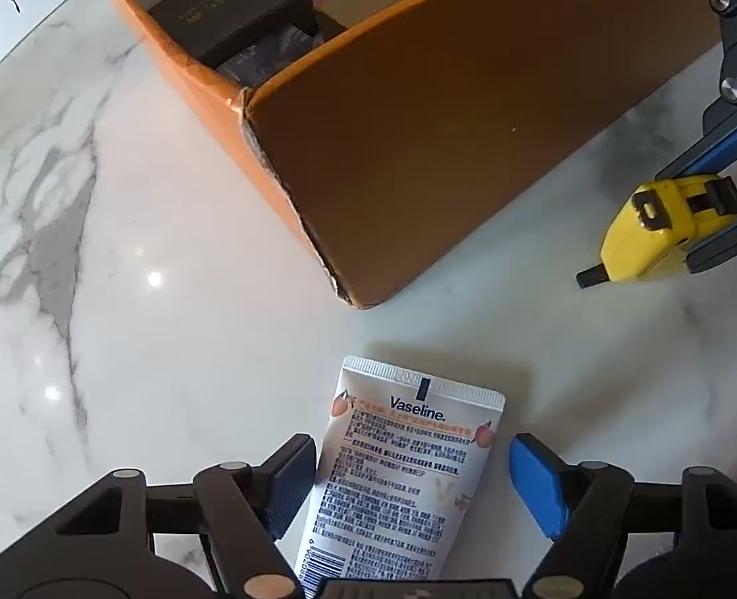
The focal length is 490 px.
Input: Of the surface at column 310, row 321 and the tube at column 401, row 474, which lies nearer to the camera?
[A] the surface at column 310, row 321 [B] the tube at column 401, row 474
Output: [B]
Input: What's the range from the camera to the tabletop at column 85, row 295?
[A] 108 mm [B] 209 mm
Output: [B]
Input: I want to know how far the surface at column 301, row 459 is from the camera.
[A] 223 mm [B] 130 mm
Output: [B]
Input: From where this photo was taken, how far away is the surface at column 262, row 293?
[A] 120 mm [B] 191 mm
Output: [B]
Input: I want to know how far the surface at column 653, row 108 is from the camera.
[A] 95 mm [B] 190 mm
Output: [B]
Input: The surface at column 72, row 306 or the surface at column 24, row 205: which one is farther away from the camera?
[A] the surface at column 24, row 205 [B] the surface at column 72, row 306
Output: [A]
